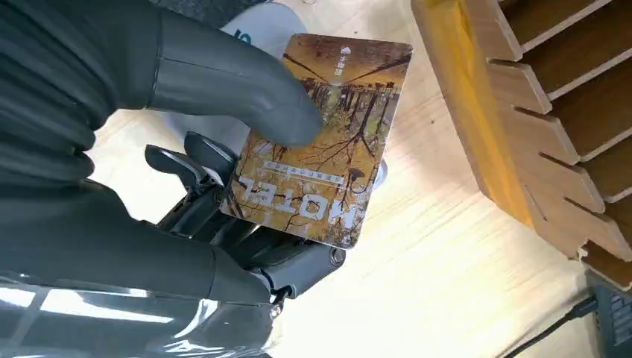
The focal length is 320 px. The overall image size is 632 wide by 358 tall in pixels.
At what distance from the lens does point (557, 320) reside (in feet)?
1.183

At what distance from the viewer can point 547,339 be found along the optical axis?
0.371 metres
